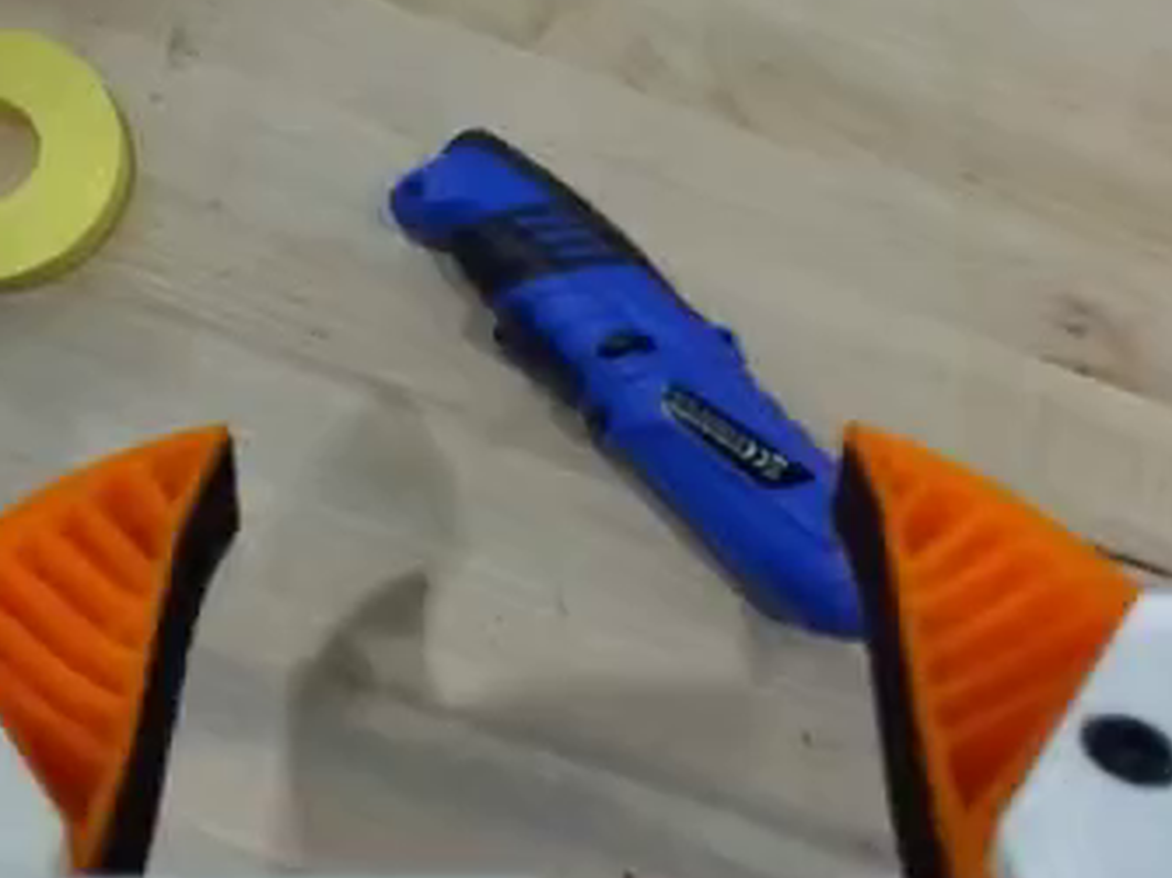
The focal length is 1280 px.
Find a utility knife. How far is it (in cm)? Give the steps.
Location: (627, 372)
Edge pixels: (596, 440), (716, 322)
Span in pixels = √((716 − 596)² + (440 − 322)²) = 168 px
Real span ≈ 5.3 cm
Distance from the camera = focal length × real span / span in pixels = 1280 × 5.3 / 168 = 40.4 cm
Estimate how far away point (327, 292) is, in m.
0.429
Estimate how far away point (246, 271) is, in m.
0.428
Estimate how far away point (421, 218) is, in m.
0.412
